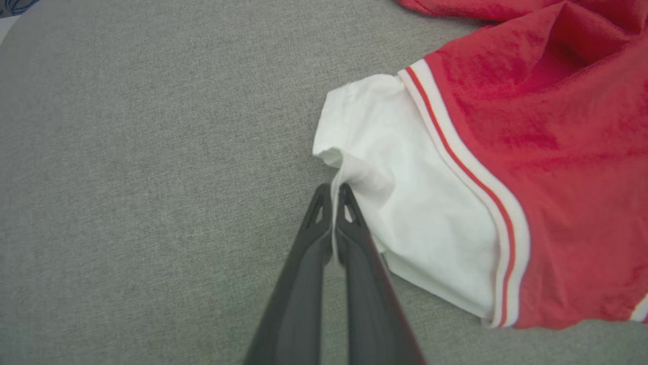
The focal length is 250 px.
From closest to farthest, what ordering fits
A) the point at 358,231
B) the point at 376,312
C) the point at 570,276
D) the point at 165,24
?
the point at 376,312 → the point at 358,231 → the point at 570,276 → the point at 165,24

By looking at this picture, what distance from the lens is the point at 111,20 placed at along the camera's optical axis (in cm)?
19.5

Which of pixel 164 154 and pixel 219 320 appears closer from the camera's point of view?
pixel 219 320

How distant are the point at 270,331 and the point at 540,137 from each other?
181 millimetres

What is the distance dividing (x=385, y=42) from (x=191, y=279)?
194 mm

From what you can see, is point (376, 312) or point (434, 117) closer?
point (376, 312)

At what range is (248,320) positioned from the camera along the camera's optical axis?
0.437 ft

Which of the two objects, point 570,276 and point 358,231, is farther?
point 570,276

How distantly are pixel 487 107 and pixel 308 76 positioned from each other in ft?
0.37

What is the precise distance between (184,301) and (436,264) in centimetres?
13.9

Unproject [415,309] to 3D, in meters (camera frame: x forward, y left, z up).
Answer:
(0.133, -0.050, -0.074)

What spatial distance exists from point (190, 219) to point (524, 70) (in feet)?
0.75

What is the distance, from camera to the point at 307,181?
147 millimetres

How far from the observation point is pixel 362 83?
0.503ft

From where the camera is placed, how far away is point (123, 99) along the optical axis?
0.560 ft

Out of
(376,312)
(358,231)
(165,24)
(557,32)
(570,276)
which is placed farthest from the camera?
(165,24)

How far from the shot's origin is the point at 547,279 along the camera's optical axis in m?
0.13

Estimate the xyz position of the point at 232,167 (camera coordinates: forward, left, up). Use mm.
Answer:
(152, 56, 5)

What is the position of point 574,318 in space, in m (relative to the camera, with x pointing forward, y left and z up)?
(0.129, -0.141, -0.080)

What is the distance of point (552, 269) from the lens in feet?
0.42

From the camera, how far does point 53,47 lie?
0.642 feet

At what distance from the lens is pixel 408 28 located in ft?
0.56

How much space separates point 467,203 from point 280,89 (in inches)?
5.19
